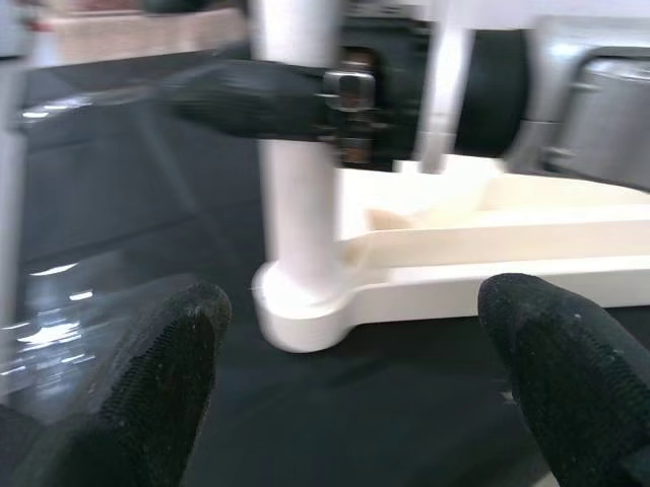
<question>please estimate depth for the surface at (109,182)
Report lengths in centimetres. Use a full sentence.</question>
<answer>The distance between the lens and the surface at (109,182) is 41 cm.</answer>
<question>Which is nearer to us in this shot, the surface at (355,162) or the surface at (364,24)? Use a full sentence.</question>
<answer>Of the surface at (355,162) and the surface at (364,24), the shallower in depth is the surface at (364,24).</answer>
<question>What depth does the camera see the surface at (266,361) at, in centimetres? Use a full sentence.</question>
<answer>The surface at (266,361) lies at roughly 26 cm from the camera.</answer>
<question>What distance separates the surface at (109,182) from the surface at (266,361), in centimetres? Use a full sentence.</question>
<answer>Measured in 3D, the distance from the surface at (109,182) to the surface at (266,361) is 27 cm.</answer>
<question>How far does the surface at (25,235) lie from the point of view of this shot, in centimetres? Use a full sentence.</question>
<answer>From where the picture was taken, the surface at (25,235) is about 34 cm away.</answer>
